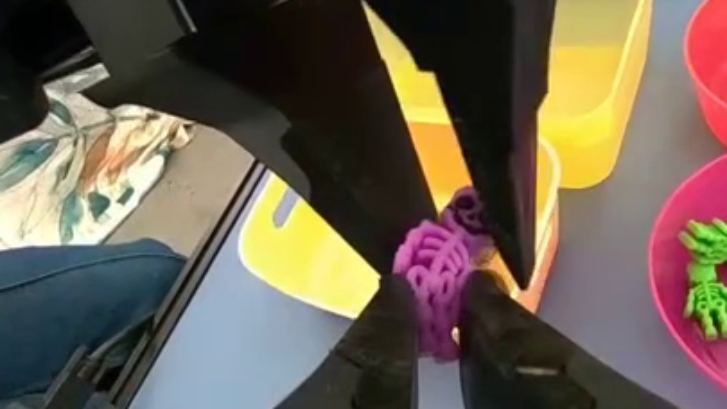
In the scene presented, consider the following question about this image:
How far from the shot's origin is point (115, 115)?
6.853 ft

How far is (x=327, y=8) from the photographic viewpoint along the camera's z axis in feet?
0.406

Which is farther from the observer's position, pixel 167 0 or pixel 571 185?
pixel 571 185

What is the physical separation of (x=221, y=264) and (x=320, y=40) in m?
0.298

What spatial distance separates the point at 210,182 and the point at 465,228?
1903mm

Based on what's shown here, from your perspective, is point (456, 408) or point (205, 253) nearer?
point (456, 408)

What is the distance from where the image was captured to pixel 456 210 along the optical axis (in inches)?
4.46

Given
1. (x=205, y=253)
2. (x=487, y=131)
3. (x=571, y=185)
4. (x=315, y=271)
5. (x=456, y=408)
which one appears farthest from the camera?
(x=205, y=253)

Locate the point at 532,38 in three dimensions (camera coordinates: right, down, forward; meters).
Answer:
(0.027, -0.027, 0.094)

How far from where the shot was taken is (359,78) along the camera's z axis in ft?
0.408

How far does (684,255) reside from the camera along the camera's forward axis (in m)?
0.249

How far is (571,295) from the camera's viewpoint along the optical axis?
281mm

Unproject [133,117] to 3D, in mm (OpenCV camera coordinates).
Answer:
(-836, -317, 2141)

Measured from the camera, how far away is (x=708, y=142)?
0.297 metres

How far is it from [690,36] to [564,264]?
128 mm

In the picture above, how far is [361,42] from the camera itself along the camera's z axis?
12.8 cm

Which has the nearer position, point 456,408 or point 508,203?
point 508,203

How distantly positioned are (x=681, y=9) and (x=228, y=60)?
35.0 cm

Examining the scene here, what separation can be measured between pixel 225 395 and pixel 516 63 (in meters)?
0.296

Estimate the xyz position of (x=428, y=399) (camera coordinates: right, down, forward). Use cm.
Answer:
(3.2, 9.5, 28.1)

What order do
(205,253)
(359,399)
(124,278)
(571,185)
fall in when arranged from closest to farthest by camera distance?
1. (359,399)
2. (571,185)
3. (205,253)
4. (124,278)

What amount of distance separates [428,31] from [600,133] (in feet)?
0.677

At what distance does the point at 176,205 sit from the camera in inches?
76.64
